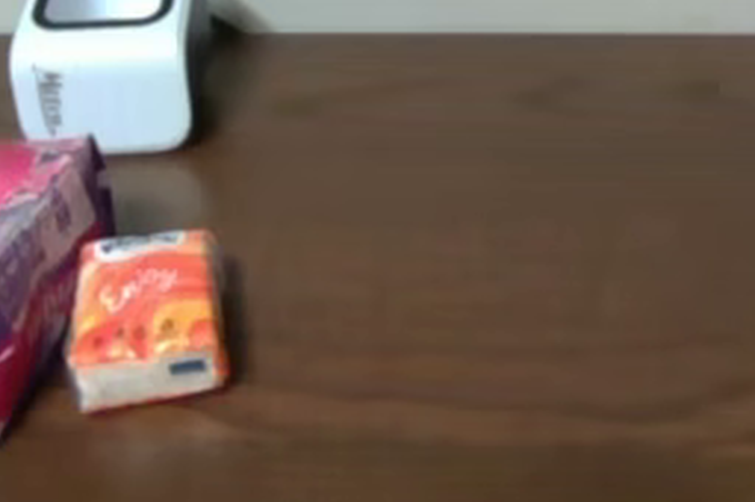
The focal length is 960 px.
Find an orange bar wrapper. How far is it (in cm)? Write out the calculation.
Position in the image: (145, 349)
Edges: (72, 327), (219, 314)
Size in pixels = √((219 - 72)² + (327 - 314)²) = 148 px
Physical size ≈ 5.1 cm
Depth = focal length × physical size / size in pixels = 960 × 5.1 / 148 = 33.1 cm
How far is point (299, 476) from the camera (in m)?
0.309
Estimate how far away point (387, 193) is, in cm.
45.4
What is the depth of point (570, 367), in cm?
34.8
